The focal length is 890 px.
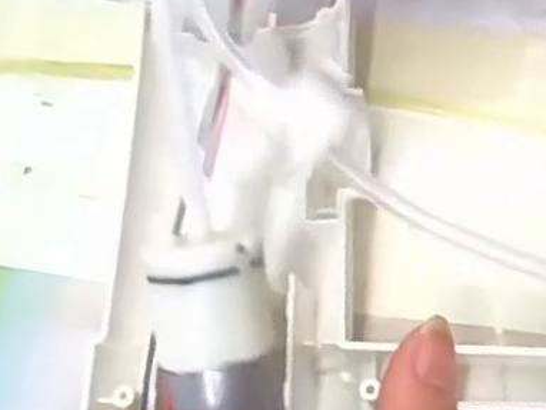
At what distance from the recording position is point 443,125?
0.26 meters

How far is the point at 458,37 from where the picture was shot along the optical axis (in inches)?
10.72

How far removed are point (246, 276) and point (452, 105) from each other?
3.75 inches

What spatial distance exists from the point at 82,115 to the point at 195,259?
10.8cm

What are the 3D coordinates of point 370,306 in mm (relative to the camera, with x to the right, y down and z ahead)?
(28, 28, 252)

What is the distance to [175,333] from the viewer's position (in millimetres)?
209

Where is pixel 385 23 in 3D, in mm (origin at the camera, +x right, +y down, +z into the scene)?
(36, -58, 281)

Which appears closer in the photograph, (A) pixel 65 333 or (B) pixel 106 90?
(A) pixel 65 333

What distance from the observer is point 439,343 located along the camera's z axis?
0.657 feet

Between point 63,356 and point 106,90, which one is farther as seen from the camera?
point 106,90

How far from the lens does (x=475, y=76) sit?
26.6 centimetres

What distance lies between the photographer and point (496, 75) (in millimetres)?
264

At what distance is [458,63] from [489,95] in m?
0.01

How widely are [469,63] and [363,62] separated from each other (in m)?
0.03

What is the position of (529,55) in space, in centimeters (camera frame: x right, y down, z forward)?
(7.9, -4.6, 26.4)

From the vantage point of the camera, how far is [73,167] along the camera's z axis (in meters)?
0.28

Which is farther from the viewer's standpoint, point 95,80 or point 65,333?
point 95,80

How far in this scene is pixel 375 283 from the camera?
0.836ft

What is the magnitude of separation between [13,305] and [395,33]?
13.8 cm

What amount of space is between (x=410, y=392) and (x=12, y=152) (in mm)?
157

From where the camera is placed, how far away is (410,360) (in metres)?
0.20
